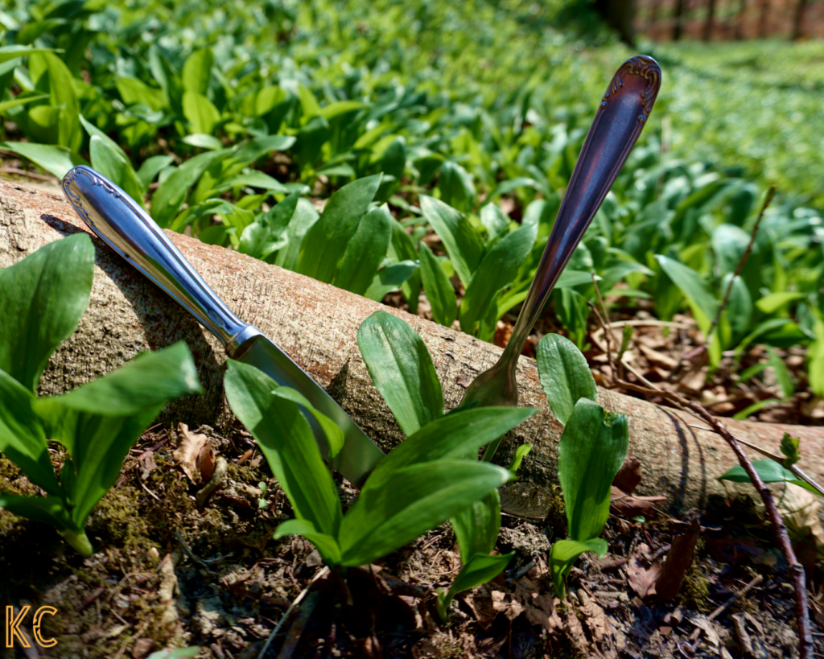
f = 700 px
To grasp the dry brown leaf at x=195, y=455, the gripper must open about 1.8 cm.
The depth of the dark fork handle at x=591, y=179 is 28.4 cm.
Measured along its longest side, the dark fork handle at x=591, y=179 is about 13.7 cm.
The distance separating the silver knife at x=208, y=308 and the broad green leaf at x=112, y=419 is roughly 6.7 cm.
